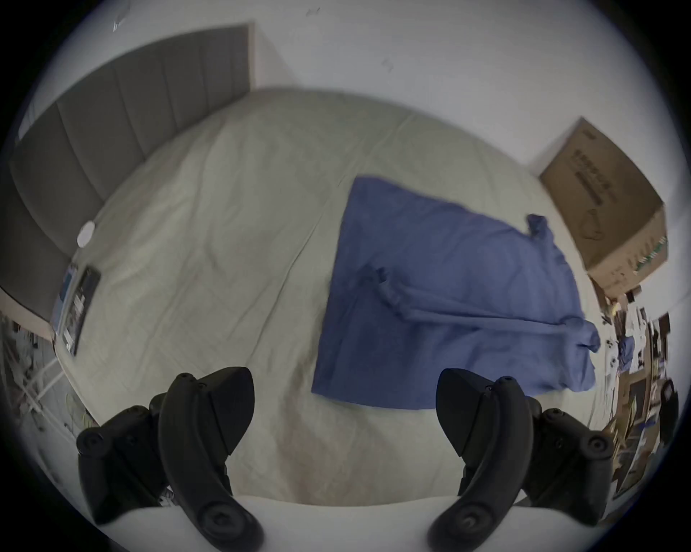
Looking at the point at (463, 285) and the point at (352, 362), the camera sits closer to the point at (352, 362).
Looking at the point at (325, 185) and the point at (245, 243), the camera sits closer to the point at (245, 243).
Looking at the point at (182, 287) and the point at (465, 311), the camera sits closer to the point at (182, 287).
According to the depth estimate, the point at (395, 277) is twenty-four centimetres from the camera.
